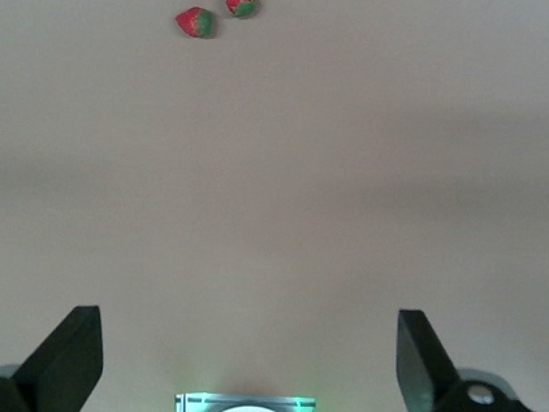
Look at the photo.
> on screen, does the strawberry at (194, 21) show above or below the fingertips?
The strawberry at (194, 21) appears above the fingertips in the photo.
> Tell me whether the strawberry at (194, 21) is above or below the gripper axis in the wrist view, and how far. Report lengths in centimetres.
13.8 centimetres up relative to the gripper axis.
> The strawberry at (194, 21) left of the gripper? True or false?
True.
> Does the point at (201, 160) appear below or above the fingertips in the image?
The point at (201, 160) appears above the fingertips in the image.
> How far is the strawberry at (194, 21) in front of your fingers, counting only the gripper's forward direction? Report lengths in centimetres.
Approximately 38.6 centimetres.
